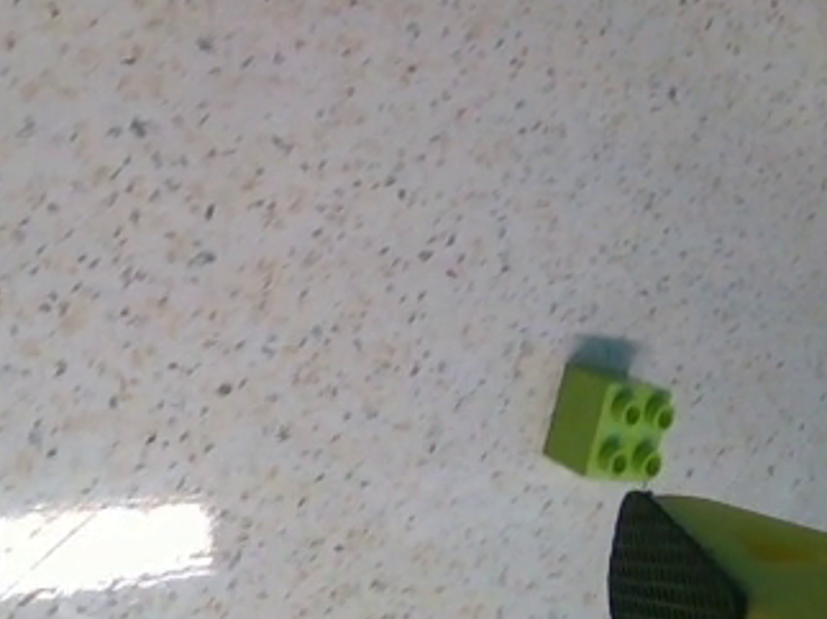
Q: Hey, is the light green square lego near (608, 423) within 0.6m of your fingertips right now?
A: yes
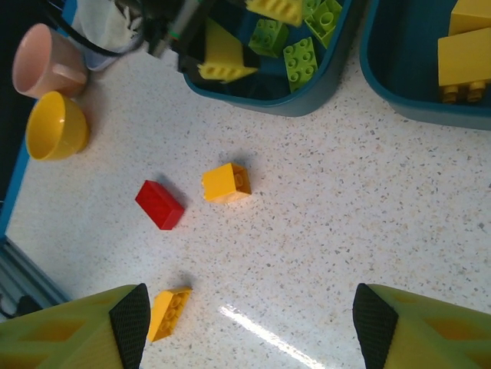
Q: Hey, is the orange-yellow square plastic brick near (169, 304) within 0.1m of your fingertips right now?
A: no
